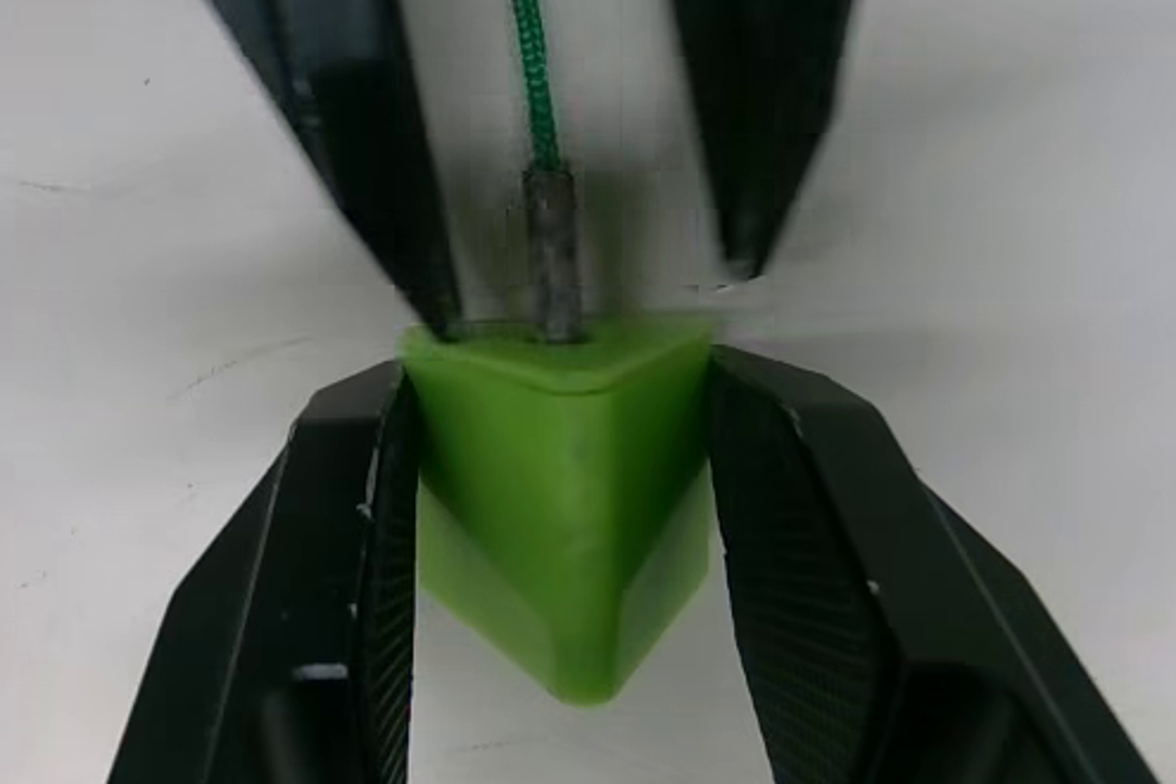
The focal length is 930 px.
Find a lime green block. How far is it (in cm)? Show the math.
Position in the image: (561, 500)
Edges: (556, 349), (575, 702)
Span in the image = √((575 - 556)² + (702 - 349)²) = 354 px
Actual span ≈ 3.2 cm
Distance from the camera = focal length × actual span / span in the image = 930 × 3.2 / 354 = 8.4 cm
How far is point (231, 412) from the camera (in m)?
0.104
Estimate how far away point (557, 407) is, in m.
0.079
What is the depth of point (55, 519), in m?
0.106
